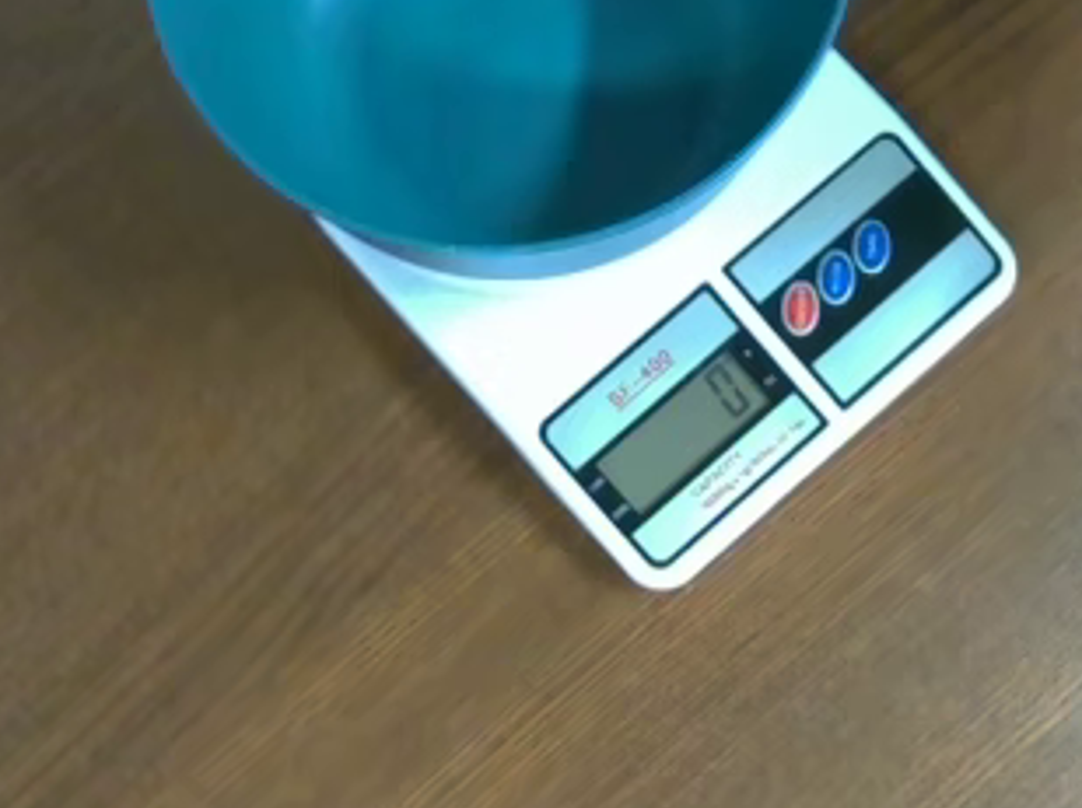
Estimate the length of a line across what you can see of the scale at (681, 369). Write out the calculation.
Physical size ≈ 15.3 cm
Edge pixels: (491, 415), (870, 84)
Size in pixels = √((870 - 491)² + (415 - 84)²) = 503 px
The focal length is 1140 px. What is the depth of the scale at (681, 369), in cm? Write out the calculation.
Distance = focal length · physical size / size in pixels = 1140 · 15.3 / 503 = 34.7 cm
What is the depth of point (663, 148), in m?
0.322
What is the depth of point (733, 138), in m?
0.305
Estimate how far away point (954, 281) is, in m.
0.342
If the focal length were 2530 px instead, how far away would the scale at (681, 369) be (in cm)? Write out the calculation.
Distance = focal length · physical size / size in pixels = 2530 · 15.3 / 503 = 77.0 cm
